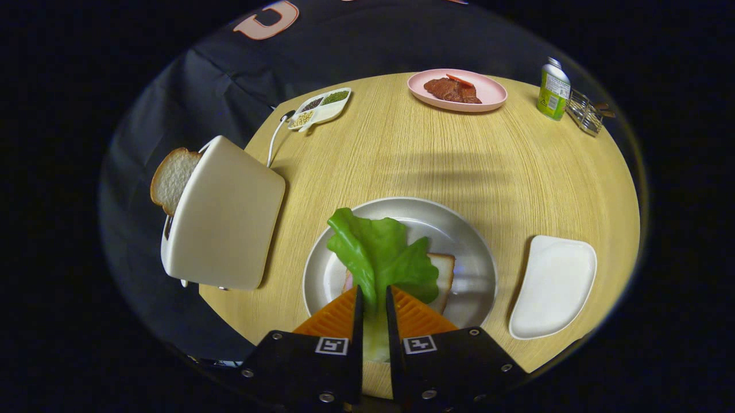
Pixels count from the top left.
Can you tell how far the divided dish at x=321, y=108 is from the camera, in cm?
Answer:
37.3
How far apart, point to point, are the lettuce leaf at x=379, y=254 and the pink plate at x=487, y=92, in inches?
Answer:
16.2
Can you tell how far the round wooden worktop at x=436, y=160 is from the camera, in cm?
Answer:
24.1
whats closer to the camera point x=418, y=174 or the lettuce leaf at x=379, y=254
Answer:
lettuce leaf at x=379, y=254
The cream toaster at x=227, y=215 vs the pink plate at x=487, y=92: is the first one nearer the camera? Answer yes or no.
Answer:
yes
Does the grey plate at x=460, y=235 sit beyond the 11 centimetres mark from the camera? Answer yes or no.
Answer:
yes
